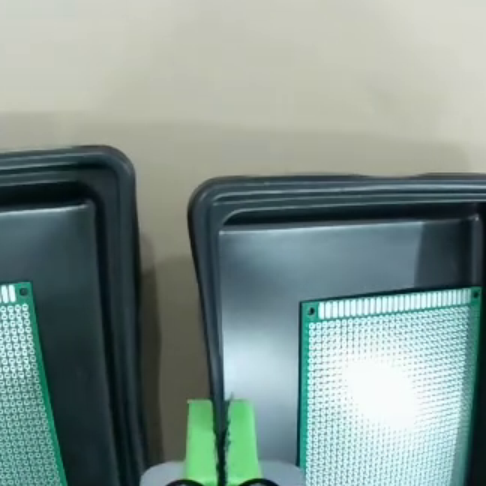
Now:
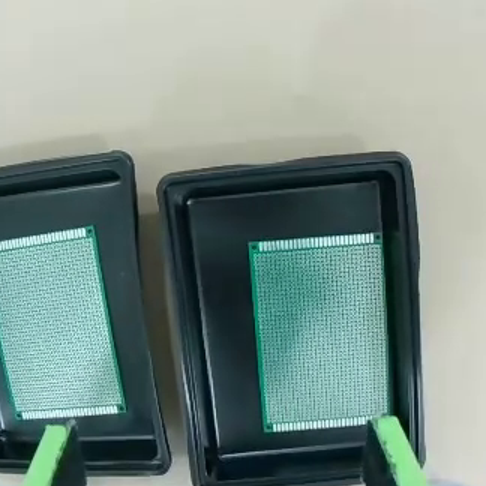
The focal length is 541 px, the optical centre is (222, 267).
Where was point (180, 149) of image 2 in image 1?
[194, 153]
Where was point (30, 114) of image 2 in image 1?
out of view
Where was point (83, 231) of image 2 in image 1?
[11, 292]
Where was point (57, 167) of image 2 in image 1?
out of view
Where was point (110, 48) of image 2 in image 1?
out of view
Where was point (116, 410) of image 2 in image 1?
out of view
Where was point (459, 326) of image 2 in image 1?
out of view
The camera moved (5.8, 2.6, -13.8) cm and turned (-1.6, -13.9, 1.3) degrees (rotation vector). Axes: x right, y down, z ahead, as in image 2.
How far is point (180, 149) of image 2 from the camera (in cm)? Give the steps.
Same point in image 1: (194, 153)
Lens distortion: small
With the camera's turn undone = (194, 153) rotated by (1.6, 13.9, -1.3) degrees = (324, 134)
Shift in x = 324 - 180 = 144 px
Pixels from centre = 324 - 222 = 102 px
Depth = (focal length × move right - pixels from centre × move ahead) / shift = (541 × 5.8 - 102 × (-13.8)) / 144 = (3137.8 - (-1407.6)) / 144 = 4545.4 / 144 = 31.6 cm
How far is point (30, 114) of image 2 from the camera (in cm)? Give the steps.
Same point in image 1: out of view, so can't triangulate
Depth ≈ 31.9 cm
